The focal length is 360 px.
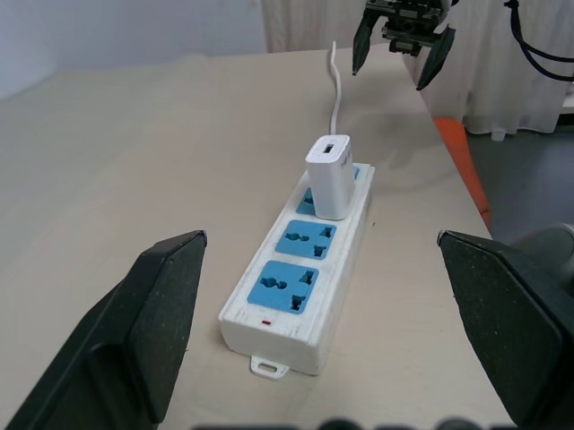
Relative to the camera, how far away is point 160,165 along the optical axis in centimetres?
40.5

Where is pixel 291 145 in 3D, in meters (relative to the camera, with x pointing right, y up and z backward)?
(0.006, 0.082, -0.408)

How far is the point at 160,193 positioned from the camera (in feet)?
1.181

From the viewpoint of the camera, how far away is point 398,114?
44.2cm

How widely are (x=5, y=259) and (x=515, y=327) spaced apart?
0.377m

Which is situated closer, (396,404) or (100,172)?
(396,404)

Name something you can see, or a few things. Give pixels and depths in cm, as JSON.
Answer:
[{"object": "charger", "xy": [330, 175], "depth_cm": 22.6}, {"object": "strip", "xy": [302, 274], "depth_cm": 21.4}]

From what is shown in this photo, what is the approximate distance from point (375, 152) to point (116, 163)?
0.304 metres

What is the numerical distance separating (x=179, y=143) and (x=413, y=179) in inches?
11.22

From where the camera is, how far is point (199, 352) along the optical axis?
0.717 feet

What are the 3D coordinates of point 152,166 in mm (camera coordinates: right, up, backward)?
(-155, 58, -405)

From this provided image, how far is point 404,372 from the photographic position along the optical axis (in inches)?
7.68

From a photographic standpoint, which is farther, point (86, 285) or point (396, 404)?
point (86, 285)

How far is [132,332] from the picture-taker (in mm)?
59

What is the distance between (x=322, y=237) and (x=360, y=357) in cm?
7.8

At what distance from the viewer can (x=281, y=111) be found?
1.604 ft

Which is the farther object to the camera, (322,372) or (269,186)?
(269,186)

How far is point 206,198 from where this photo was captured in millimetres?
345
